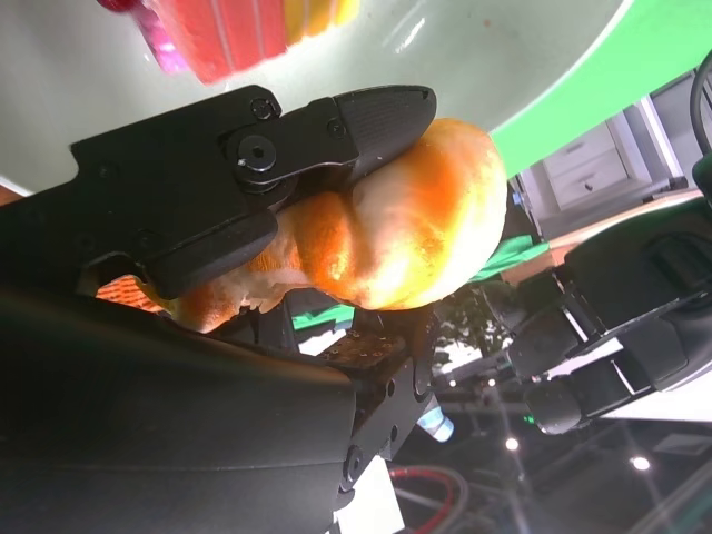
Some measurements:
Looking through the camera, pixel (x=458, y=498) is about 4.74 meters away.
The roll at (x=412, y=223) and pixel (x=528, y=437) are 5.85 meters apart.
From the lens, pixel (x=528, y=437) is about 5.18 meters away.
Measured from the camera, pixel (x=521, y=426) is 5.26 meters away.
